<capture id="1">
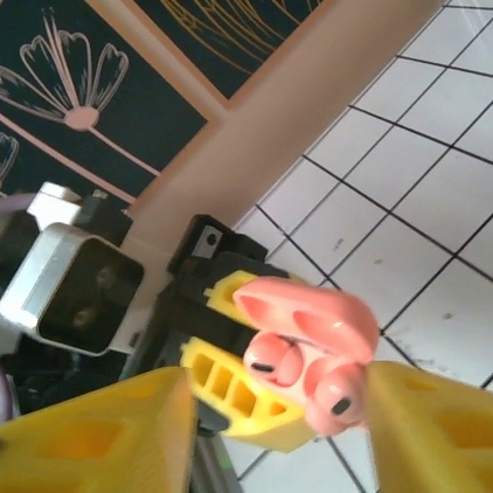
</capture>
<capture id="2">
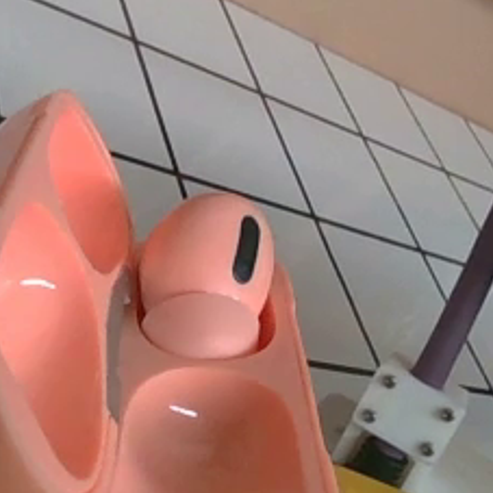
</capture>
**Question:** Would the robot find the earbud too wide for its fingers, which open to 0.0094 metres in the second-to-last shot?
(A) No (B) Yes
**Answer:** B

